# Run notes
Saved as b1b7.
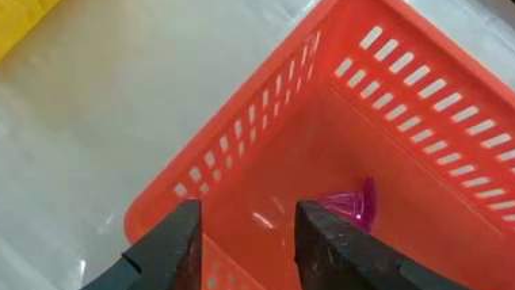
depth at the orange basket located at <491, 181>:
17 centimetres.
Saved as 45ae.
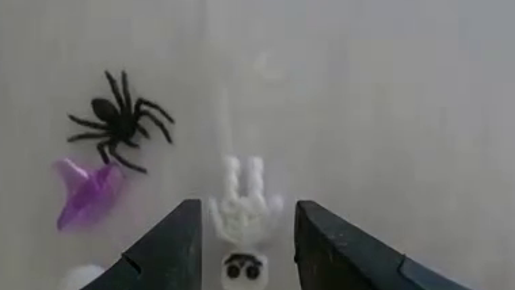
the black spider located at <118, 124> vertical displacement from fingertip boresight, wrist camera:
Up: 2 centimetres.
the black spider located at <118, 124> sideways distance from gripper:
Left: 4 centimetres.
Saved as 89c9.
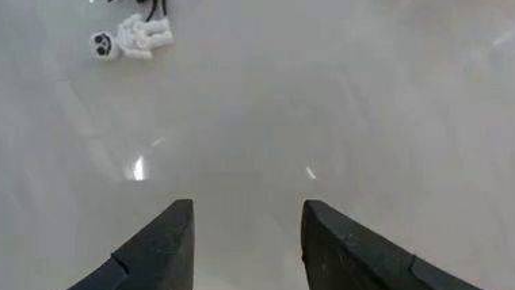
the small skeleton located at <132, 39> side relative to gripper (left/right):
Left.
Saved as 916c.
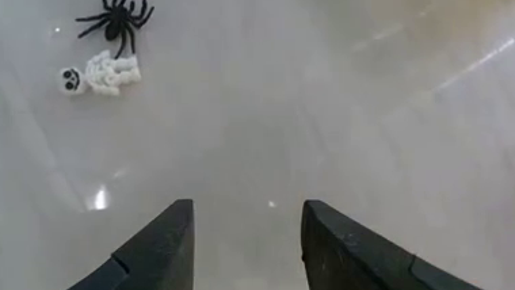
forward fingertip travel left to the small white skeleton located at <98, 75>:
9 centimetres.
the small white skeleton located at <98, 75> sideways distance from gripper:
Left: 6 centimetres.
